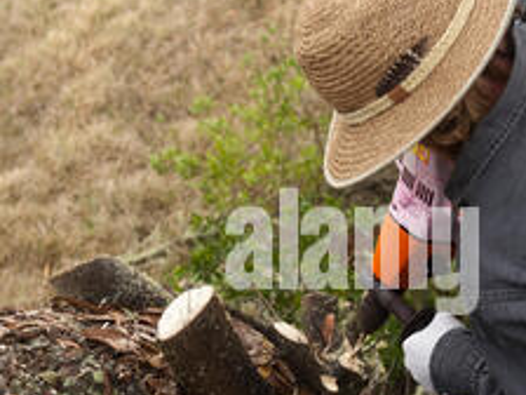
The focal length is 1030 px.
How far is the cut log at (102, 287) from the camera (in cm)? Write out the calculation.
Edges: (50, 282), (169, 293)
Physical size ~ 35.0 cm
Apparent size = sqrt((169 - 50)**2 + (293 - 282)**2) = 120 px
Depth = focal length * physical size / apparent size = 1030 * 35.0 / 120 = 300.4 cm
